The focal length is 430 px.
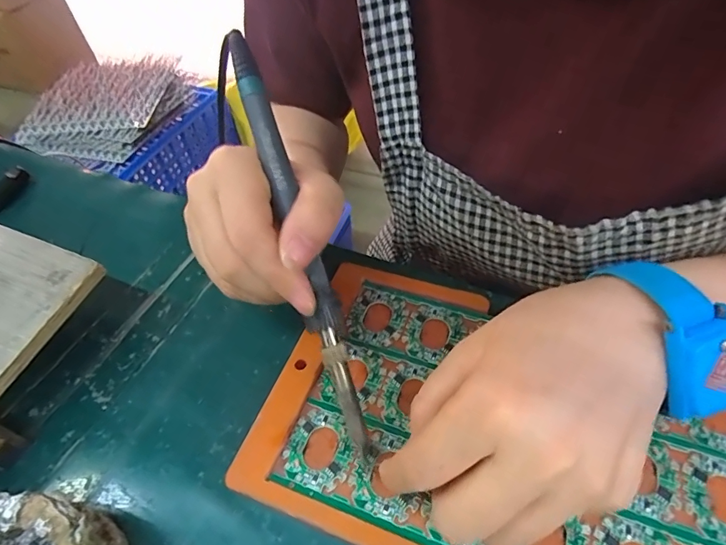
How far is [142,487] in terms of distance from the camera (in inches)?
8.27

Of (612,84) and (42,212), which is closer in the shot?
(612,84)

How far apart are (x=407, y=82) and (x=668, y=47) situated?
0.113 metres

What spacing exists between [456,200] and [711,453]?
6.48 inches

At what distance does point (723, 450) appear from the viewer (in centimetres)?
19.6

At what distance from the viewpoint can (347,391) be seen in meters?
0.198

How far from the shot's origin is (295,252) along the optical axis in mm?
180

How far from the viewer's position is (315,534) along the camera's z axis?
0.195m

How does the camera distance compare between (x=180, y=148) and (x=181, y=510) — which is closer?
(x=181, y=510)

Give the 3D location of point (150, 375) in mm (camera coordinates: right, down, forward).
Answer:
(-121, 59, 249)

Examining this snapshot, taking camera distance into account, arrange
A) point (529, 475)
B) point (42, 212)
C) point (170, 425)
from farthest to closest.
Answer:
1. point (42, 212)
2. point (170, 425)
3. point (529, 475)

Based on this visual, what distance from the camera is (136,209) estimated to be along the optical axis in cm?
34.3

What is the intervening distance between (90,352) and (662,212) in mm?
305

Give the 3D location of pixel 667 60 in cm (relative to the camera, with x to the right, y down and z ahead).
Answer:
(11.4, -8.0, 16.3)

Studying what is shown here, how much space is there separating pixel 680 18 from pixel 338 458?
0.734ft

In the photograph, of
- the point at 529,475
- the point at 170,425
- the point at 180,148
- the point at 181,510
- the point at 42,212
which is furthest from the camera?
the point at 180,148

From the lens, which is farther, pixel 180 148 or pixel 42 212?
pixel 180 148

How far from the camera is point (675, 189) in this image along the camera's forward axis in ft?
0.587

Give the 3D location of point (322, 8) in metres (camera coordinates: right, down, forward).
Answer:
(-0.024, -0.154, 0.254)

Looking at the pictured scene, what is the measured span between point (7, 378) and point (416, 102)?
0.806 feet

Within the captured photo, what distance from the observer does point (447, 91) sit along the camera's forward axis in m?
0.220

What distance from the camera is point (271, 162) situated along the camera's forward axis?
196mm

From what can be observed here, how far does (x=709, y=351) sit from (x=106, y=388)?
284 mm
